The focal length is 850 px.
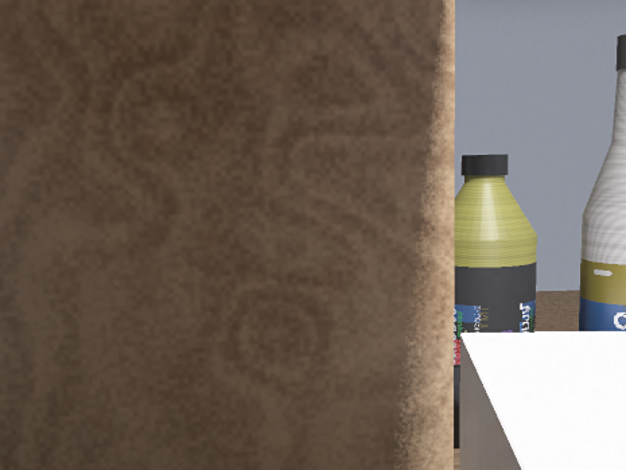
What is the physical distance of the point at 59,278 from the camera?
0.286m

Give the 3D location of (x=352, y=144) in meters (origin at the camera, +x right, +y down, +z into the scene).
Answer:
(0.013, -0.031, 0.295)

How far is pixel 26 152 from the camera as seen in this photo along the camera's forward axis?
281 millimetres

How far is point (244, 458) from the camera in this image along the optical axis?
0.301m

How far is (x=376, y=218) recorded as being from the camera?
299mm

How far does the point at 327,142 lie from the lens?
0.965 ft

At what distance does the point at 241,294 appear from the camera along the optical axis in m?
0.295

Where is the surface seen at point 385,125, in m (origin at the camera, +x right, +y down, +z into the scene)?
(0.025, -0.037, 0.296)

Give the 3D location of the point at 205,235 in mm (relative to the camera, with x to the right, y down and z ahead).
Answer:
(-37, 0, 291)

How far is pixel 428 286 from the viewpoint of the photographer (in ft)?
0.996

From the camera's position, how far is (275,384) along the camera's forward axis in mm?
300

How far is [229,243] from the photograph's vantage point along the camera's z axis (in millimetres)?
293
